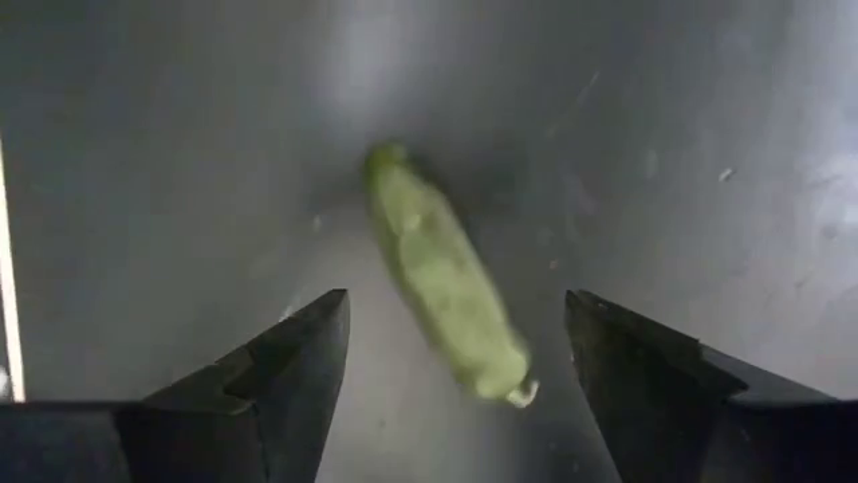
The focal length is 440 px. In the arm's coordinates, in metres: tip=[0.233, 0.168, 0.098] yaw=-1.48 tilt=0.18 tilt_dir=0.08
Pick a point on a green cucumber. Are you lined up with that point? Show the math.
Green cucumber: pixel (443, 279)
Where the gripper would land: (450, 247)
Error right in the image ≈ -0.003 m
Error up in the image ≈ -0.013 m
Image right, in the arm's axes = (cos(yaw), sin(yaw)) = (cos(-1.48), sin(-1.48)) = (0.091, -0.996)
Image up, in the arm's axes = (-sin(yaw), cos(yaw)) = (0.996, 0.091)
Move = error right · image right + error up · image up = -0.003 · (0.091, -0.996) + (-0.013) · (0.996, 0.091) = (-0.013, 0.002) m
Target = tip + move = (0.233, 0.168) + (-0.013, 0.002) = (0.220, 0.170) m
Length of the move = √((-0.013)² + 0.002²) = 0.013 m
Lined up (within 0.02 m)? 0.013 < 0.02, so yes
